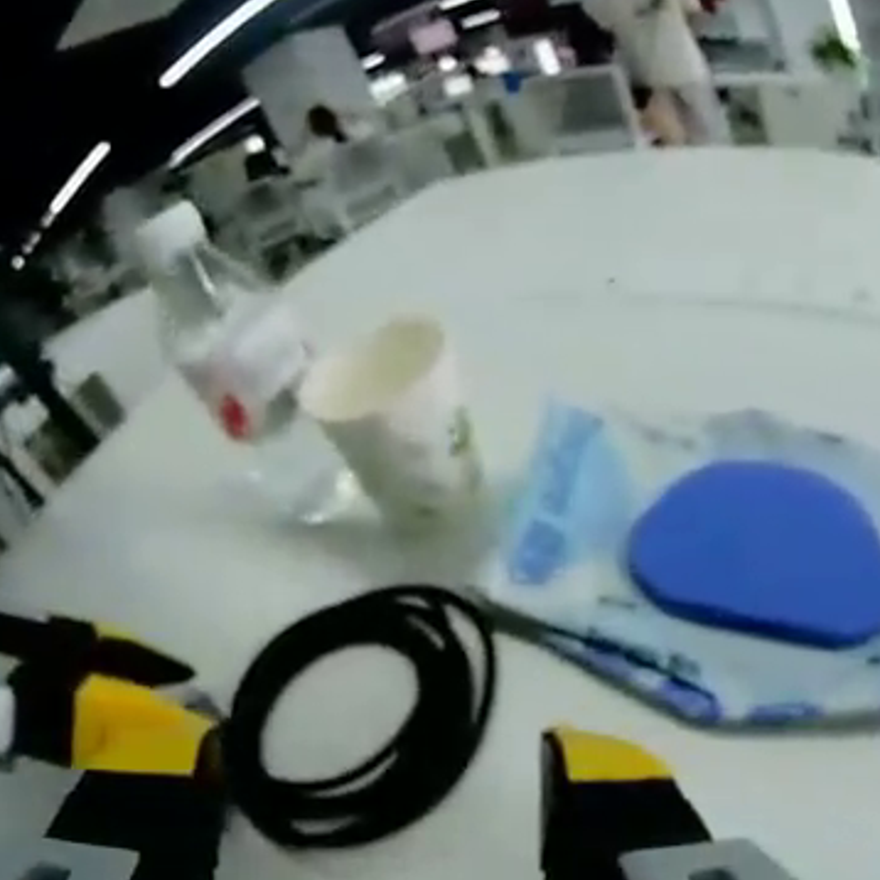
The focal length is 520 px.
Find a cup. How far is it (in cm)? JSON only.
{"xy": [426, 443], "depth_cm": 19.8}
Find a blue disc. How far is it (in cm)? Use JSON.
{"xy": [765, 549], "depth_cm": 14.4}
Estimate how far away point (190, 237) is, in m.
0.20
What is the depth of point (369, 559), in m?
0.25
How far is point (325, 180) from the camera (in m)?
2.62
